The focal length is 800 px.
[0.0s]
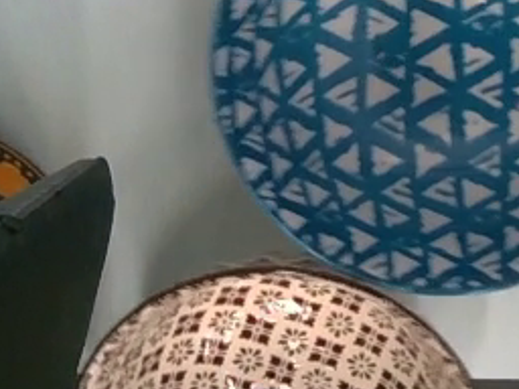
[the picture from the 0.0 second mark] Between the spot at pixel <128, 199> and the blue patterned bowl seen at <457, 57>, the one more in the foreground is the blue patterned bowl seen at <457, 57>.
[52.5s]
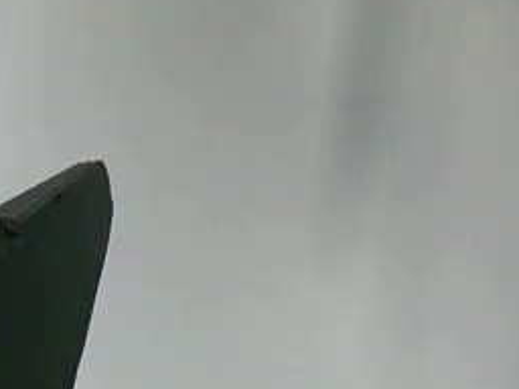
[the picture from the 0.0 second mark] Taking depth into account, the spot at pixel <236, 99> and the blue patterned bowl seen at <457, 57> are 73 millimetres apart.
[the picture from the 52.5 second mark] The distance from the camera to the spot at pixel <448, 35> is 351 millimetres.
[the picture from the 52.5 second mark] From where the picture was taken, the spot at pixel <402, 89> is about 358 millimetres away.
